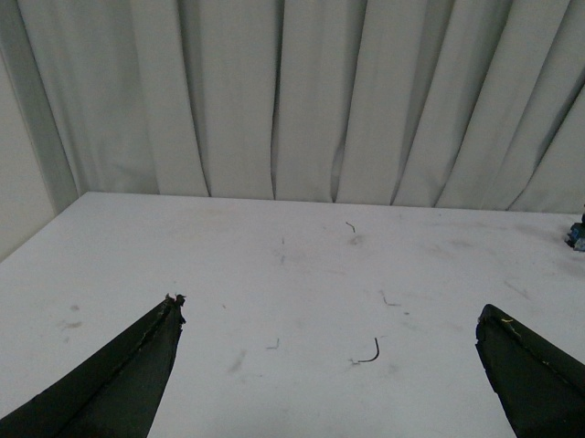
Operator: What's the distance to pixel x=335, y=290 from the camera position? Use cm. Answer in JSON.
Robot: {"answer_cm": 49.3}
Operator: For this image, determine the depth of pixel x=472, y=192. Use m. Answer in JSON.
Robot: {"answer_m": 0.675}
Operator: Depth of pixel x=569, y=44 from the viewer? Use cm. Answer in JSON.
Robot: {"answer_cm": 50.6}
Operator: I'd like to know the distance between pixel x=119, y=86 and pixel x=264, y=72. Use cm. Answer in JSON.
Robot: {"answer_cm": 23.5}
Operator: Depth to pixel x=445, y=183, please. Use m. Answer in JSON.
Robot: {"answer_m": 0.673}
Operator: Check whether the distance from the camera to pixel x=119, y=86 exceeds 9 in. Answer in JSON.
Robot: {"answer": true}
